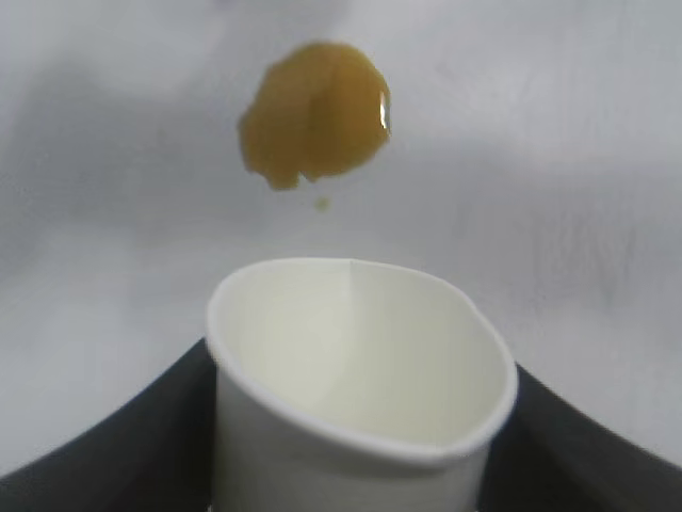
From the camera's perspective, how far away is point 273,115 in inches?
8.71

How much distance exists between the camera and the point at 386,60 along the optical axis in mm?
225

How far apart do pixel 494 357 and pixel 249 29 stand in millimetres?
181

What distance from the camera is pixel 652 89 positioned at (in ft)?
0.72

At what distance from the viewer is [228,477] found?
93 mm

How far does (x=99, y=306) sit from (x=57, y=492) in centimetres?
15.2

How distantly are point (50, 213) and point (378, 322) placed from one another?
14.9cm

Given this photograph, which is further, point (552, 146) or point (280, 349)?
point (552, 146)

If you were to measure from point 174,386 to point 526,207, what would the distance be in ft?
0.50

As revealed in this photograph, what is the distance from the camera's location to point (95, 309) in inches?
8.05

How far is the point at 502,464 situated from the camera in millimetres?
92

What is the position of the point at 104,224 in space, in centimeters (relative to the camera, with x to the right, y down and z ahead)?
(-9.3, -0.7, 21.3)

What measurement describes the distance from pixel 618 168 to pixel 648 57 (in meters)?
0.05

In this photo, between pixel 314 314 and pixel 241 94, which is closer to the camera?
pixel 314 314

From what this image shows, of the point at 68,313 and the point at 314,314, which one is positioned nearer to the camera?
the point at 314,314

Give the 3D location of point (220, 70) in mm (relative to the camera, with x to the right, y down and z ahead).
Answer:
(-52, -70, 227)

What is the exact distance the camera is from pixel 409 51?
0.741 feet

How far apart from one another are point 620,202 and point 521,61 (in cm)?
6.8

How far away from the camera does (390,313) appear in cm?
13.6

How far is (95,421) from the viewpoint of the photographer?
0.19m

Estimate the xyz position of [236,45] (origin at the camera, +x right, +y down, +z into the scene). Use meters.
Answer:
(-0.046, -0.082, 0.229)
